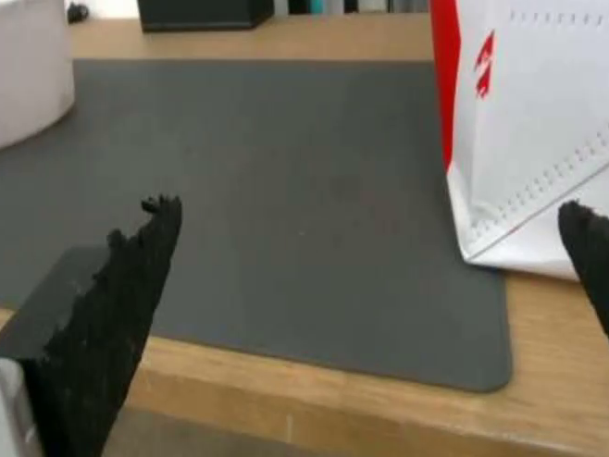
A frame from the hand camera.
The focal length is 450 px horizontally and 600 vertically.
Query: Which is the closer of the two, pixel (x=600, y=65) or pixel (x=461, y=215)?
Result: pixel (x=600, y=65)
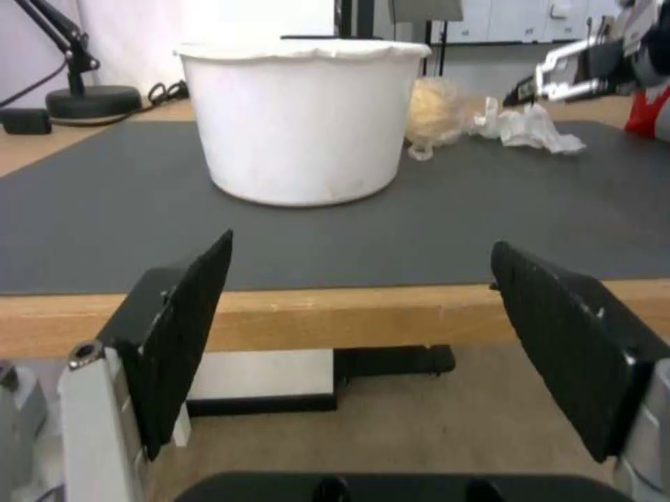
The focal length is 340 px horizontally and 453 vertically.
Query: Which is the closer of the two, pixel (x=281, y=201) or pixel (x=616, y=339)?
Result: pixel (x=616, y=339)
